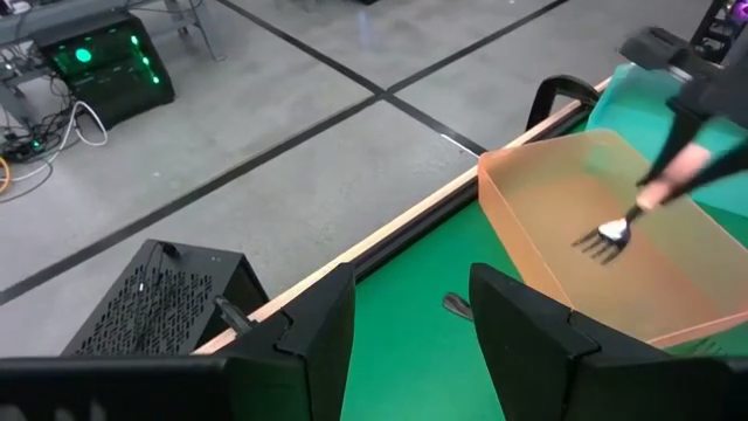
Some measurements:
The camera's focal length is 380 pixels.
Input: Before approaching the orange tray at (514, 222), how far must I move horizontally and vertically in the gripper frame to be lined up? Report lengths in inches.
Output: right 5.3 and down 3.5
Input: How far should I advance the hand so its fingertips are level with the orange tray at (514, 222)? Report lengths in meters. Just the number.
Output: 0.278
